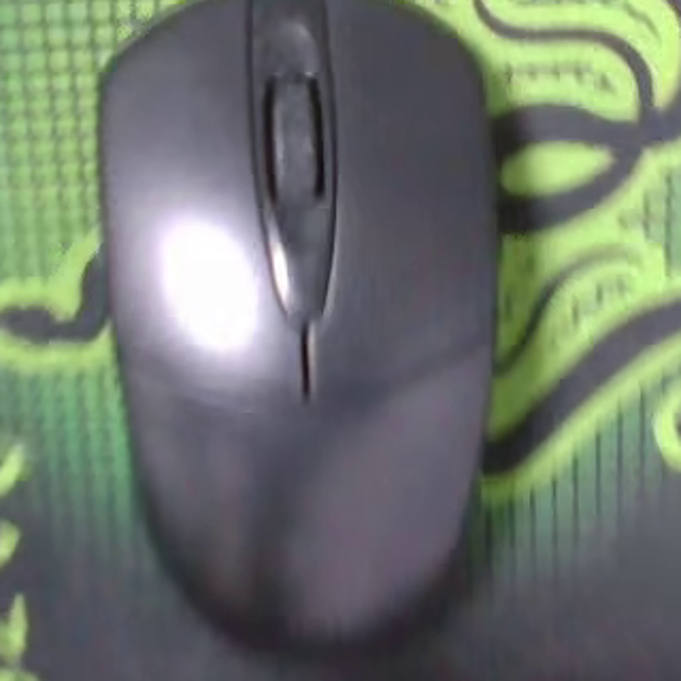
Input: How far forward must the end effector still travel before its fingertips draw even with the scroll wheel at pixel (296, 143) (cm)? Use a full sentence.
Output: For the fingertips to be even with the scroll wheel at pixel (296, 143), the arm must advance 7.8 centimetres.
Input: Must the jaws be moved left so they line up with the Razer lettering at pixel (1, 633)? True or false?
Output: true
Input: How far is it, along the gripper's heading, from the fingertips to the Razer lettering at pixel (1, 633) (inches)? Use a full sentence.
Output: The gripper's remaining advance to be level with the Razer lettering at pixel (1, 633) is 3.6 inches.
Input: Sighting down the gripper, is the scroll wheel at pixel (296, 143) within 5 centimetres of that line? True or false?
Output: true
